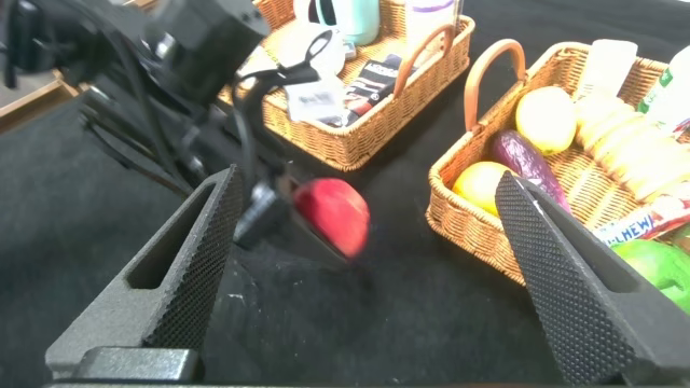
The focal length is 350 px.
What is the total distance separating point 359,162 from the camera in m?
0.450

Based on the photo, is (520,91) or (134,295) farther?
(520,91)

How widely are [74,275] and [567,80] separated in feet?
2.141

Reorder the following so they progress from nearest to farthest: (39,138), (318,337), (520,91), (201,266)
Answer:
(201,266) < (318,337) < (520,91) < (39,138)

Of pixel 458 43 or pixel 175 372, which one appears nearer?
pixel 175 372

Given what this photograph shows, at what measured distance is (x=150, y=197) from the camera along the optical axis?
0.467 meters

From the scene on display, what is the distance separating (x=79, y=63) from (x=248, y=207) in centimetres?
14.0

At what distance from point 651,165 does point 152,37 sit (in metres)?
0.441

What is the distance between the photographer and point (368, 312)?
33.3 centimetres

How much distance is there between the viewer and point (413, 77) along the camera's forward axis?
0.448m

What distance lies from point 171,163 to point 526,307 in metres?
0.317

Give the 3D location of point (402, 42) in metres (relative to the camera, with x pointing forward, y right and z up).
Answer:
(0.602, 0.103, 0.267)

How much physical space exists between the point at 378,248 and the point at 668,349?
0.310 meters

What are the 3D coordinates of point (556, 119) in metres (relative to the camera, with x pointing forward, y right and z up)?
(0.382, 0.235, 0.086)

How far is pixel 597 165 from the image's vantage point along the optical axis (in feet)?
1.285

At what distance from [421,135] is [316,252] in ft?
0.910

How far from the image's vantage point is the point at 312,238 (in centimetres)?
25.2

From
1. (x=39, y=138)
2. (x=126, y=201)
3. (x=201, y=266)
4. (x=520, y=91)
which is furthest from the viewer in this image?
(x=39, y=138)

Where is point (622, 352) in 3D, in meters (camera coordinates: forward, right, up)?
(0.069, 0.056, -0.031)

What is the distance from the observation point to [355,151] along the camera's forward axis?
0.434 meters

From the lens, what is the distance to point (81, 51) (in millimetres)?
216

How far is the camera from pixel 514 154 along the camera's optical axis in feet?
1.215

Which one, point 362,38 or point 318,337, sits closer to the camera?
point 318,337
